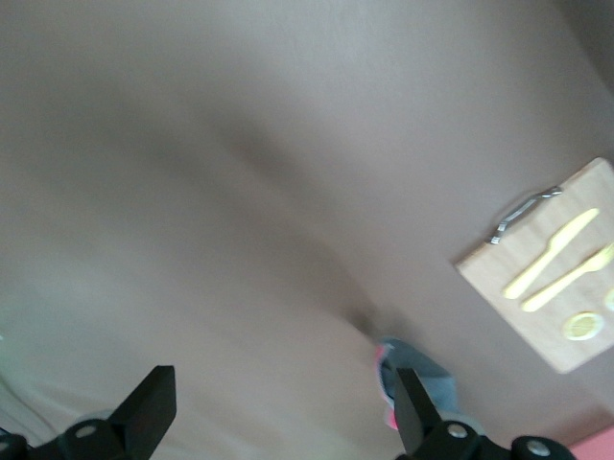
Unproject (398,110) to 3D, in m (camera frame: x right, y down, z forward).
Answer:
(0.108, -0.151, 0.453)

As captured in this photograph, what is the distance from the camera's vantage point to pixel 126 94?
43.1cm

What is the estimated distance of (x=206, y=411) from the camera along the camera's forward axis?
2.285ft

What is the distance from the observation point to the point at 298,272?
0.558 m

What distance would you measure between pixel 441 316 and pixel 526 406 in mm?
319

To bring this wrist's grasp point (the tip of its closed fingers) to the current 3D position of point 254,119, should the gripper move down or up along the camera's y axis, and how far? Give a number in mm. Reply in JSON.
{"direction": "up", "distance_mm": 202}

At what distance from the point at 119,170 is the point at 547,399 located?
854 millimetres

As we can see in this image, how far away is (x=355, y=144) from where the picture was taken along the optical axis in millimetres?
471

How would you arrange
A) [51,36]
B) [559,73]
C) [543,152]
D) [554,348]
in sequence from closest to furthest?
1. [51,36]
2. [559,73]
3. [543,152]
4. [554,348]

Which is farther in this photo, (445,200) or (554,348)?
(554,348)

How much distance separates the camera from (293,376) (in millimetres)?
661

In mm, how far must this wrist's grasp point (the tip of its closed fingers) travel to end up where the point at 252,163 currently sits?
354

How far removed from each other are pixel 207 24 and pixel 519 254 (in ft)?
1.688

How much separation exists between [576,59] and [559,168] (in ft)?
0.441

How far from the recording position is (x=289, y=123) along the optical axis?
455 millimetres

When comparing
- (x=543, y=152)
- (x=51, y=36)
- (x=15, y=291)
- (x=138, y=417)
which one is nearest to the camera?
(x=138, y=417)

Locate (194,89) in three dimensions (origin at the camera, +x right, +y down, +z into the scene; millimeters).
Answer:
(-135, -169, 432)

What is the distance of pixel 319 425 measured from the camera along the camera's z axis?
2.395ft

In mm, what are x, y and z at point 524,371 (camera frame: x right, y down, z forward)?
(396, 254, 682)

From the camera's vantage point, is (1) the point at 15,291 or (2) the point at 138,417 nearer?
(2) the point at 138,417

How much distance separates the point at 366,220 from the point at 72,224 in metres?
0.406

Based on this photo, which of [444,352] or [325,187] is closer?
[325,187]

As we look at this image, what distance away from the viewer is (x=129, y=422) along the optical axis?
0.380 ft

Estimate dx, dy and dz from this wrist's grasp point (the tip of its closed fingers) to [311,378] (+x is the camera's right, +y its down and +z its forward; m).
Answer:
(0.013, 0.196, 0.502)

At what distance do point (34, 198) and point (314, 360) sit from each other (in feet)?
1.589

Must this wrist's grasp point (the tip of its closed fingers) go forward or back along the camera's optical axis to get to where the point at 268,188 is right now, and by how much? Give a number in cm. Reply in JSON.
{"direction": "forward", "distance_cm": 32.9}

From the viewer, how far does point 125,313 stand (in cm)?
58.0
